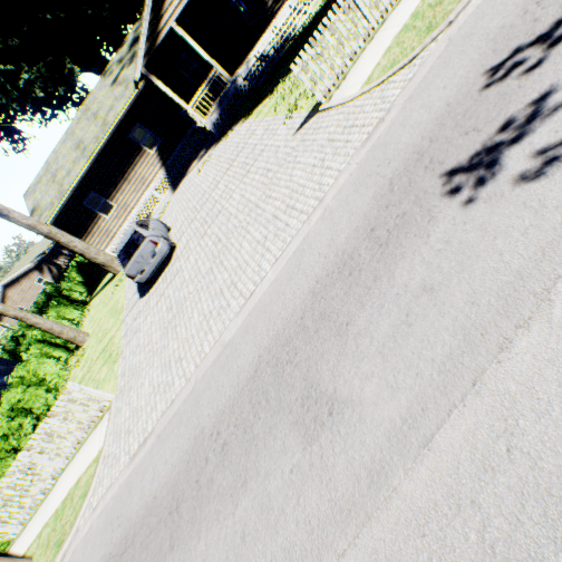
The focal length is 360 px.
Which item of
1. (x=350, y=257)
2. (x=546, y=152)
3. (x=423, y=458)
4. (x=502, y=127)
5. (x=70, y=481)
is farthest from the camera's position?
(x=70, y=481)

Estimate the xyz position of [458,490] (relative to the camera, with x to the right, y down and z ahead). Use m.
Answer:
(1.43, 1.68, 2.71)

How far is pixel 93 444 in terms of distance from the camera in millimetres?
9898

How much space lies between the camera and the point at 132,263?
13.4 metres

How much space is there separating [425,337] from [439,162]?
2.65m

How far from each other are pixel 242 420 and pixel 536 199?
474cm

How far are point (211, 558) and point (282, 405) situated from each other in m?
2.01

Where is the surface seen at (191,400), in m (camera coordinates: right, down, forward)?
(-1.70, 2.31, 6.97)

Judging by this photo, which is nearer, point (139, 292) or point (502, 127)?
point (502, 127)

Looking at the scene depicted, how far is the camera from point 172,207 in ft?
66.0

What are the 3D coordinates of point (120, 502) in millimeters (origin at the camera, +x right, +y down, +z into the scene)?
(-3073, 4301, 7111)

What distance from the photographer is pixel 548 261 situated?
9.99ft

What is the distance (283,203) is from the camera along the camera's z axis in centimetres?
826

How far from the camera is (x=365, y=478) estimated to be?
339 centimetres

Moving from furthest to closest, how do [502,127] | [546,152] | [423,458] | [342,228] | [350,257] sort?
[342,228] > [350,257] > [502,127] > [546,152] > [423,458]

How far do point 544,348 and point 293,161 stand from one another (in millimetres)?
7726

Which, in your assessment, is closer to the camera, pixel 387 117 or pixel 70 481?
pixel 387 117

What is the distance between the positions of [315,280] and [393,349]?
216 cm

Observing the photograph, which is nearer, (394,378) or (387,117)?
(394,378)

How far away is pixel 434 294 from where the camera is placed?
383 centimetres

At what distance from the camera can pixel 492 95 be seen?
15.5 feet

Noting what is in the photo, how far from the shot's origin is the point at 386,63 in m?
7.76

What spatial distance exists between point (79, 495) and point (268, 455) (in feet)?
22.2
